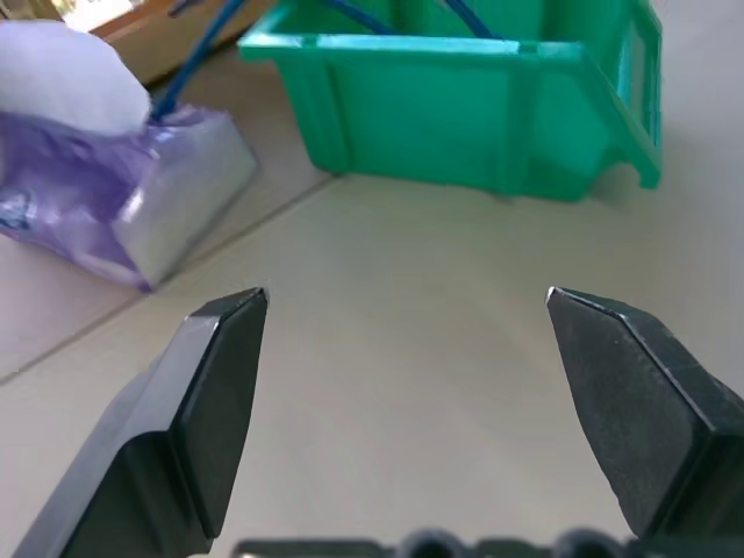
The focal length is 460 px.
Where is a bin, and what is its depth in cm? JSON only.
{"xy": [530, 113], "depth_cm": 18.6}
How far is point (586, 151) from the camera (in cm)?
19.3
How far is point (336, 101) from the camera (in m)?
0.22
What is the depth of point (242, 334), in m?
0.08
